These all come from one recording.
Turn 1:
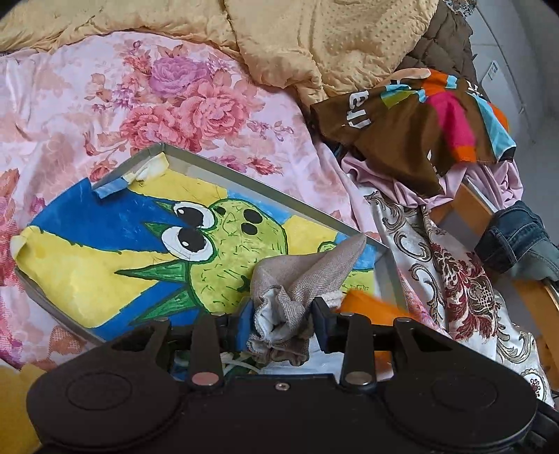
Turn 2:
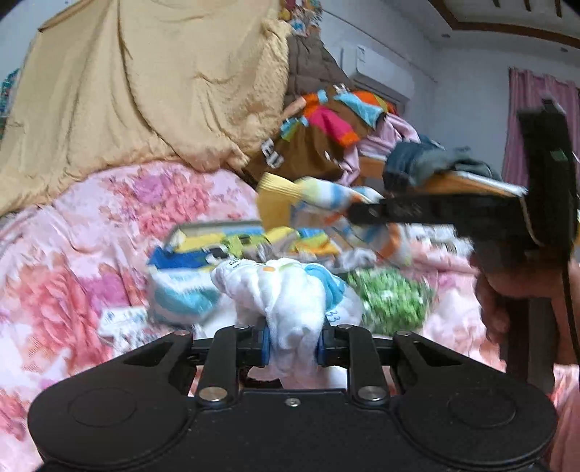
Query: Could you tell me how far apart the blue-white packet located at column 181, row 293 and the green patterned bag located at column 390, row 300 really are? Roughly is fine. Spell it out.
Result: Twenty-five centimetres
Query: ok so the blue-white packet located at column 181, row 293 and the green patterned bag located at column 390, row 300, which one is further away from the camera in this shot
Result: The green patterned bag
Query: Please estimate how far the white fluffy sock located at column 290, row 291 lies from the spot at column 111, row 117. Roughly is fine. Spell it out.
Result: One hundred centimetres
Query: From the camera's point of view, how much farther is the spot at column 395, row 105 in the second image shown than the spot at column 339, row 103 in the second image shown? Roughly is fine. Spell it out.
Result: One hundred twenty-eight centimetres
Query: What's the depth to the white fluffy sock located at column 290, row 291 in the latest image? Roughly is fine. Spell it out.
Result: Twelve centimetres
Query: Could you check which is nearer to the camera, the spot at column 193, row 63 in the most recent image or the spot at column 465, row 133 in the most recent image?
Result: The spot at column 193, row 63 in the most recent image
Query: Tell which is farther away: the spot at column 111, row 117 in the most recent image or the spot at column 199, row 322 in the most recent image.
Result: The spot at column 111, row 117 in the most recent image
